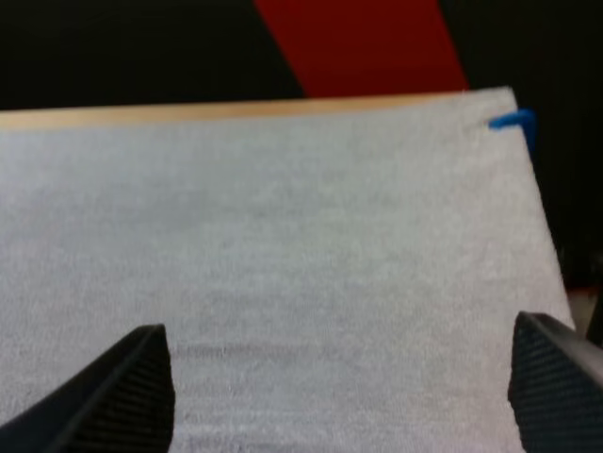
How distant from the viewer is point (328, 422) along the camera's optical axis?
458 millimetres

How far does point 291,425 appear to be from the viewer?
0.46 m

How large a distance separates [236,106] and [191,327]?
1.259 feet

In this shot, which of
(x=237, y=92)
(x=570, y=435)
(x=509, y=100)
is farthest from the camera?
(x=237, y=92)

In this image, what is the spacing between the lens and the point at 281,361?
0.50 meters

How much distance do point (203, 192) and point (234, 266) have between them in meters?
0.13

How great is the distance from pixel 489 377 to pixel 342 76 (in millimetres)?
634

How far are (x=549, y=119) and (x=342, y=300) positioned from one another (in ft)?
2.01

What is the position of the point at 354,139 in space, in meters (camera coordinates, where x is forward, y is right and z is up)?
(0.718, 0.058, 0.120)

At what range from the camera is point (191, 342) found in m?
0.53

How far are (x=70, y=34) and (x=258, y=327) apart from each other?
808mm

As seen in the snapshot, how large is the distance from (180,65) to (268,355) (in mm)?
701

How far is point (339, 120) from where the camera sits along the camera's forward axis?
0.75 meters

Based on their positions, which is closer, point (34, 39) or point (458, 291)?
point (458, 291)

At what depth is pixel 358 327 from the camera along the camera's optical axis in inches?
20.42

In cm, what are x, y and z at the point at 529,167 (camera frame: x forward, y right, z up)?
(64.6, 24.7, 7.6)

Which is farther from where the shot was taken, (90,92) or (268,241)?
(90,92)

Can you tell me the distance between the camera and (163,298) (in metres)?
0.57

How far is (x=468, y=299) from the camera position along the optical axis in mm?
527

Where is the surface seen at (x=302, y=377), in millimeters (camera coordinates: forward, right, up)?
(488, -5, -121)

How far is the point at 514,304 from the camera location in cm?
51.8

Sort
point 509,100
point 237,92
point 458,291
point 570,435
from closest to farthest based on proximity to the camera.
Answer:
point 570,435 → point 458,291 → point 509,100 → point 237,92

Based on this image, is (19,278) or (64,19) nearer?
(19,278)
